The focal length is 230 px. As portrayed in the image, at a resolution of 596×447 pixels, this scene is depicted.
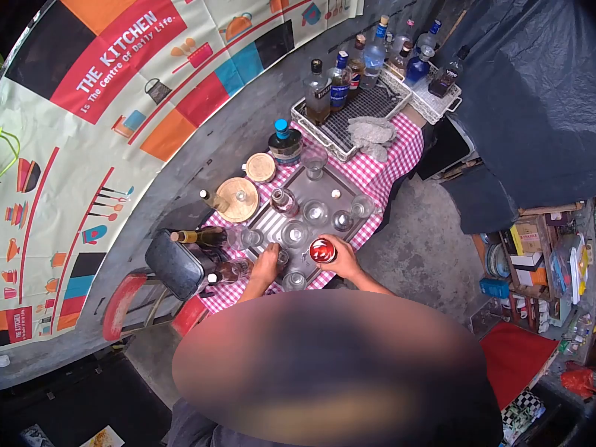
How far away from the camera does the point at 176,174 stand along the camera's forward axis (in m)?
0.534

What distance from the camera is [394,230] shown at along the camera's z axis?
5.007 feet

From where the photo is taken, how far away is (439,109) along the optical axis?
768 millimetres

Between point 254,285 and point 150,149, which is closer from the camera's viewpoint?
point 150,149

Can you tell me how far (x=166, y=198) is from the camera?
0.570 meters

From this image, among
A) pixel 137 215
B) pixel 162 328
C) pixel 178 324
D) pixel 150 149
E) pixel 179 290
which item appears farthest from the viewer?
pixel 162 328

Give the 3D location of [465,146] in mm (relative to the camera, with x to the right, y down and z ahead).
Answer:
(915, -416, 953)

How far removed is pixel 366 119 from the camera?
66.4 cm

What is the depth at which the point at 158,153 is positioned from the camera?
421 mm

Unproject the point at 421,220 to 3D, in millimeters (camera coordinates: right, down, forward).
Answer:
(906, -14, 1518)

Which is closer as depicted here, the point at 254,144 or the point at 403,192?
the point at 254,144

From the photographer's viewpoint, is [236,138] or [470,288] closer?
[236,138]

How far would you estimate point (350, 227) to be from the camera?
2.638 feet

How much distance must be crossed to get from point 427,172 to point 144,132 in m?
1.612

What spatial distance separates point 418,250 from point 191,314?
154.1 centimetres

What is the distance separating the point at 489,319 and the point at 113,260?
8.397 ft

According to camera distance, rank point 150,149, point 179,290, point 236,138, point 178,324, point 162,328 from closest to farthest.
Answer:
point 150,149, point 179,290, point 236,138, point 178,324, point 162,328

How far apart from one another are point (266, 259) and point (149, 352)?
1.805m

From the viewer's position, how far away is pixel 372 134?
0.639m

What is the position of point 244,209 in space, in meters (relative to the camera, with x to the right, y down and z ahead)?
(-0.185, -0.047, 0.779)

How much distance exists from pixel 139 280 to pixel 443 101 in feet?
4.847

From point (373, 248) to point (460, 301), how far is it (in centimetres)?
96.1

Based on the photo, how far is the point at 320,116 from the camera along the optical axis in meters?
0.726
